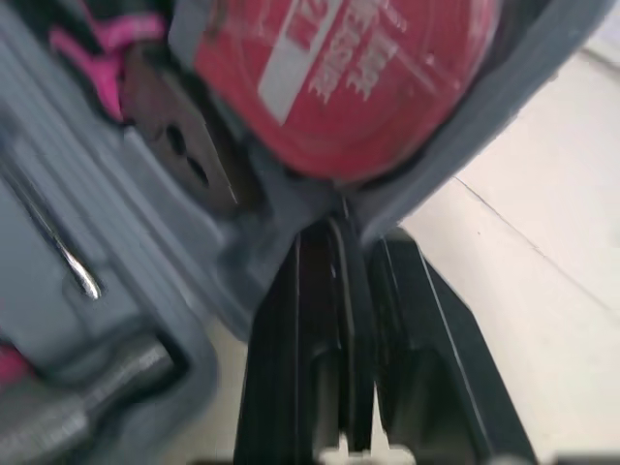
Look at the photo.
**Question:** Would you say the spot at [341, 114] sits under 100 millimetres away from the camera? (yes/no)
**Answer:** Yes.

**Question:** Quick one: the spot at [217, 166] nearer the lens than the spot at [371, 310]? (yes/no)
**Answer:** No.

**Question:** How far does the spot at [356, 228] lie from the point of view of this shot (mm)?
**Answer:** 76 millimetres.

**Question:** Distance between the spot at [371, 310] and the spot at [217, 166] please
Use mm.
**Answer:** 54 millimetres.

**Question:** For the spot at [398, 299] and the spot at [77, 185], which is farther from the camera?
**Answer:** The spot at [77, 185].

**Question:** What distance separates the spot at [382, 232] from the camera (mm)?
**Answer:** 74 millimetres.

